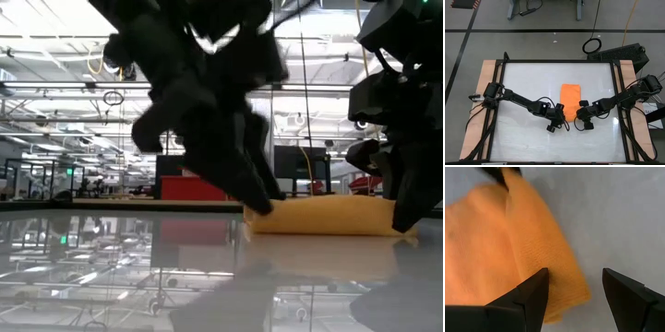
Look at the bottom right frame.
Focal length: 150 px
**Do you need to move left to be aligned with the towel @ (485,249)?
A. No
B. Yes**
B. Yes

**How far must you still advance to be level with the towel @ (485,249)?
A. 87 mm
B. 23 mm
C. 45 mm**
C. 45 mm

